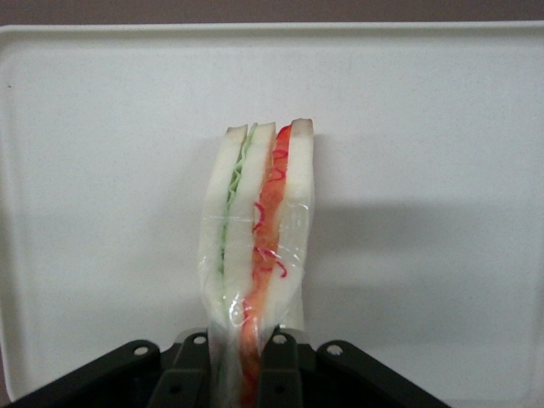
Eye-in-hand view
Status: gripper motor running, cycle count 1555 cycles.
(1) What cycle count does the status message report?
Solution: 1555 cycles
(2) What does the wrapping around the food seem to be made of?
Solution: It seems to be made of thin, clear plastic film.
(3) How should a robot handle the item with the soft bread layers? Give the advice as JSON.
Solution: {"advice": "Grip it gently and evenly so the bread isn't crushed and the filling isn't squeezed out"}
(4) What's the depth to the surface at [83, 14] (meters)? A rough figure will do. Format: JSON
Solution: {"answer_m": 0.20}
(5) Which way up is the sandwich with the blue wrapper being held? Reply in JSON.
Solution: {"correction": "The wrapper is clear, not blue", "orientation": "upright in the image, with its lower end between the gripper's jaws"}
